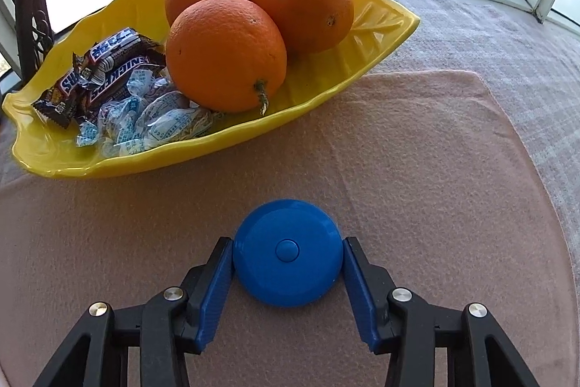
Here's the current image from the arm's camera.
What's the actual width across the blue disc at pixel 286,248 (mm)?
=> 47 mm.
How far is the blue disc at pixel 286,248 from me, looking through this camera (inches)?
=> 4.2 in.
